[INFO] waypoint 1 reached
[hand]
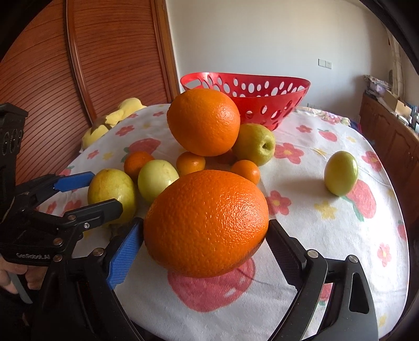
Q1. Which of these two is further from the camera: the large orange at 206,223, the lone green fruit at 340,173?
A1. The lone green fruit

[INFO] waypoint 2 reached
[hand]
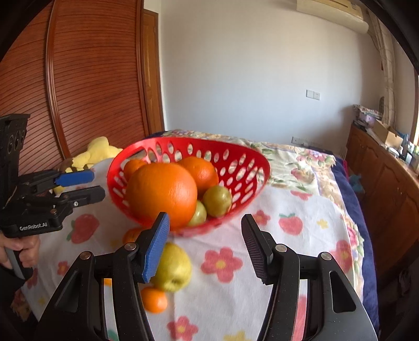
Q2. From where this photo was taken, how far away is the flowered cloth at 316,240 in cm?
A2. Roughly 20.8cm

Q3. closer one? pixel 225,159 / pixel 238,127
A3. Pixel 225,159

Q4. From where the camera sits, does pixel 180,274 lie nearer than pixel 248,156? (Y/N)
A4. Y

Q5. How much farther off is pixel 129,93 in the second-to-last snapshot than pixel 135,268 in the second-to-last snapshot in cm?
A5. Roughly 73.4cm

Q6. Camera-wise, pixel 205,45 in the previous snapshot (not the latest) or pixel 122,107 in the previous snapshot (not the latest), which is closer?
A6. Pixel 122,107 in the previous snapshot (not the latest)

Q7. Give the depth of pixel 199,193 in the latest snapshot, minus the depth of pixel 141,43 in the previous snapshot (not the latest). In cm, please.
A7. -50.1cm

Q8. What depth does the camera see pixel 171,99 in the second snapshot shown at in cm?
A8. Roughly 208.9cm

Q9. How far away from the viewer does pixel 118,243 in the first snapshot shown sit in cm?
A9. Roughly 7.5cm

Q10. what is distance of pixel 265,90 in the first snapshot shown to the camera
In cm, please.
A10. Roughly 33.5cm

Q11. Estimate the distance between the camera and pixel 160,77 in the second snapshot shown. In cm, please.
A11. Roughly 192.8cm

